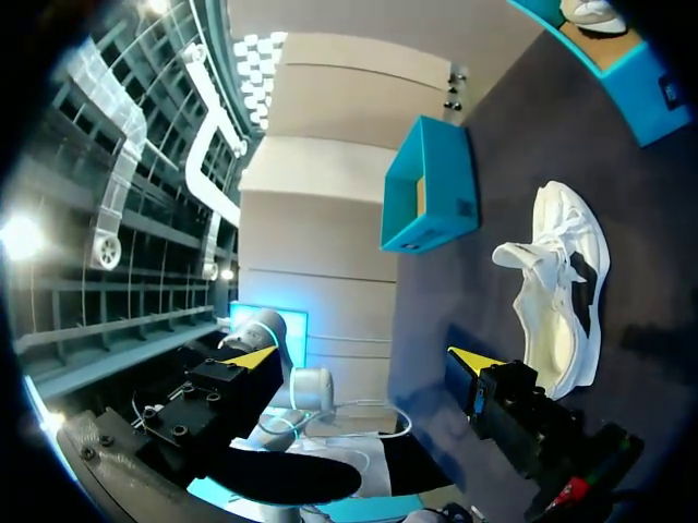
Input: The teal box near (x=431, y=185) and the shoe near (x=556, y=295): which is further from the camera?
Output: the teal box
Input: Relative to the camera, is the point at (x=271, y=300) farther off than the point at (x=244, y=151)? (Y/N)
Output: N
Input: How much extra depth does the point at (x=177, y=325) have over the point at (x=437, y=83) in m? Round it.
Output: approximately 3.0 meters
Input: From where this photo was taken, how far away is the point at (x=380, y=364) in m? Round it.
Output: approximately 2.2 meters
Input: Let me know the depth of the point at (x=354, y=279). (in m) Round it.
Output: approximately 2.1 meters
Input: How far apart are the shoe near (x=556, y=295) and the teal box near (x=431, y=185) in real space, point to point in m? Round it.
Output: approximately 0.4 meters
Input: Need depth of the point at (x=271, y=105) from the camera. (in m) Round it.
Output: approximately 1.7 meters
